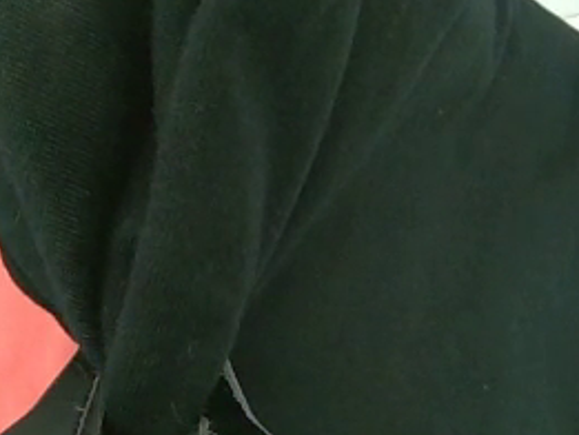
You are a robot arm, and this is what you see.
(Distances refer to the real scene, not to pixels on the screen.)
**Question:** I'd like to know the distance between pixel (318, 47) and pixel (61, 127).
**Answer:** 4.3 centimeters

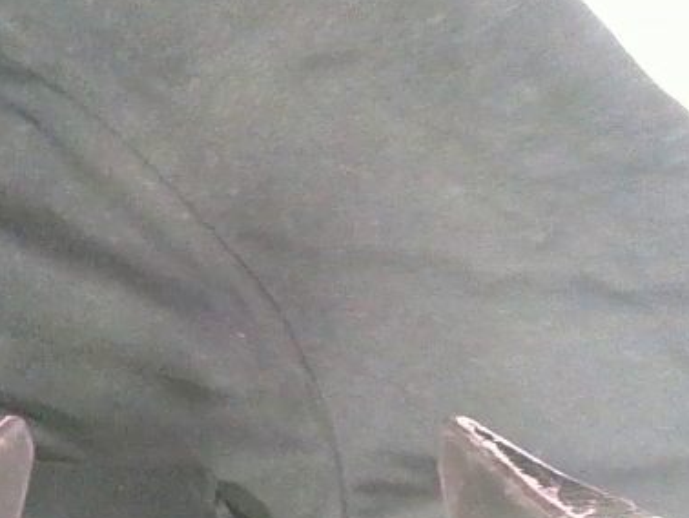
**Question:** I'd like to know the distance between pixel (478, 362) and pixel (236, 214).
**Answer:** 9.2 centimeters

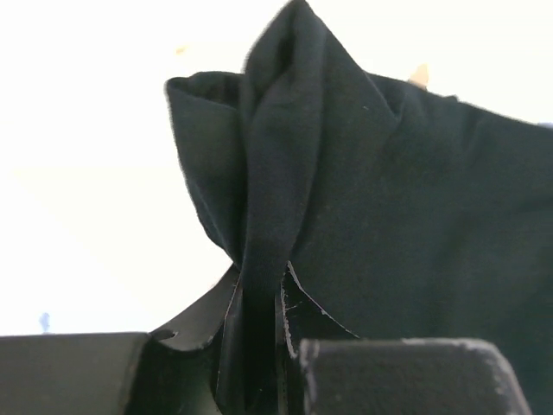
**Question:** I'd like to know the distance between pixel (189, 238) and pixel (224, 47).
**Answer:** 11.7 centimeters

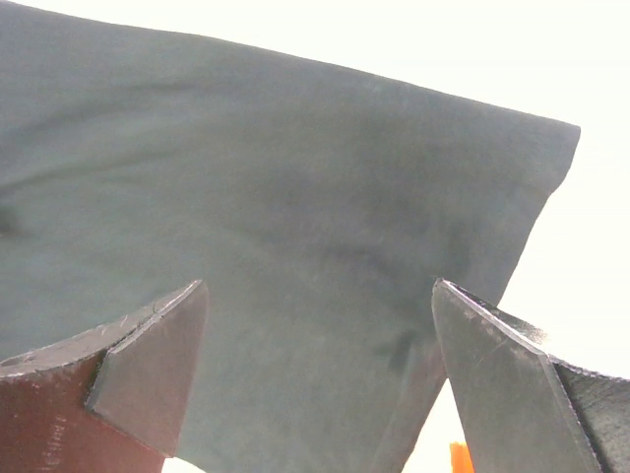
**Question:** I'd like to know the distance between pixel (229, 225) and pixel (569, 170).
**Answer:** 18.9 centimeters

